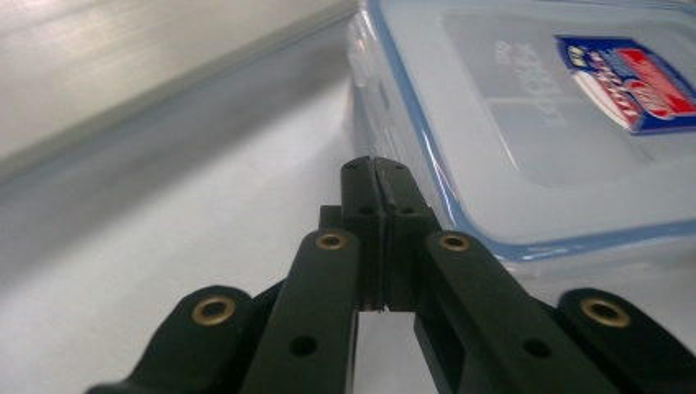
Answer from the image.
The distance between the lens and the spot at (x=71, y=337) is 118 millimetres.
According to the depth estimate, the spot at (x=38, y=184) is 143 millimetres from the camera.
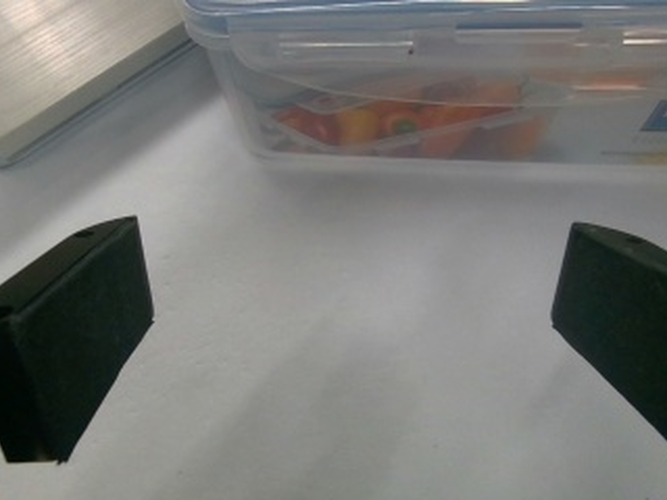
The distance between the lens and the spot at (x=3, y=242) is 175 millimetres.
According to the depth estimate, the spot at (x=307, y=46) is 130 millimetres from the camera.
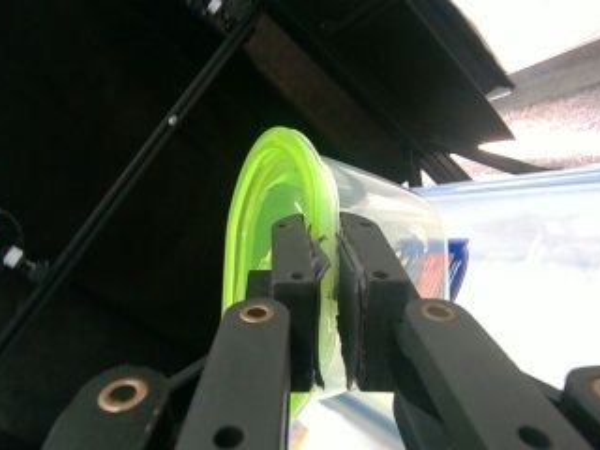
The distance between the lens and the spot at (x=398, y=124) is 1415 millimetres.
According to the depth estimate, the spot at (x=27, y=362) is 999 millimetres from the camera.
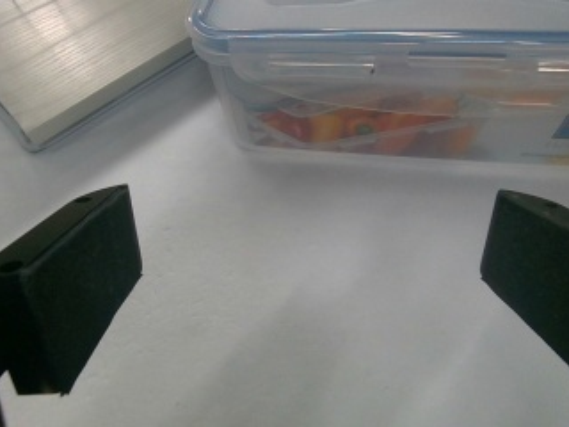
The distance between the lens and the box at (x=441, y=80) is 136 millimetres.
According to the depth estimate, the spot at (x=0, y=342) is 64 millimetres from the camera.
